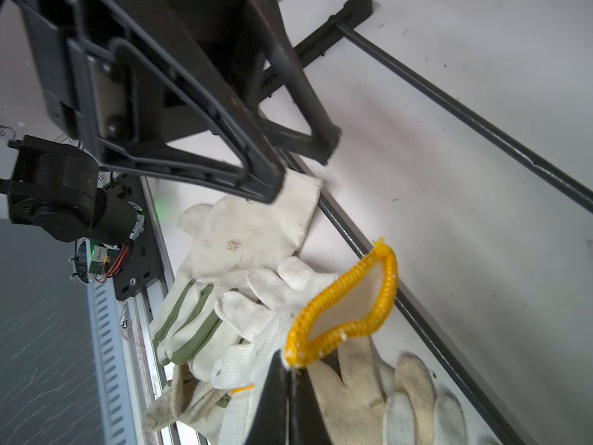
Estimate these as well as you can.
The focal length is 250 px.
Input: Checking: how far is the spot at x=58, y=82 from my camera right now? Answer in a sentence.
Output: I'd say 9.0 cm.
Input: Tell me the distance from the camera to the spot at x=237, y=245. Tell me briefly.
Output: Somewhere near 31.6 cm.
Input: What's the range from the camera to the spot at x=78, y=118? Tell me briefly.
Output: Looks like 9.8 cm.
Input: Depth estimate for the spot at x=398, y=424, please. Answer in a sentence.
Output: It's 20.0 cm away.
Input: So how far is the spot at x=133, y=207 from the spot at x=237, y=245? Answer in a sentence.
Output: They're about 17.9 cm apart.
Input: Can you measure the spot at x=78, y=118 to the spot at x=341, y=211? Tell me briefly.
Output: Around 25.2 cm.
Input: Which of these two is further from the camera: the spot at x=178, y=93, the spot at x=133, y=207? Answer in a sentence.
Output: I'd go with the spot at x=133, y=207.
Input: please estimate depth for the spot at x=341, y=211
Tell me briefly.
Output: Depth: 30.3 cm.
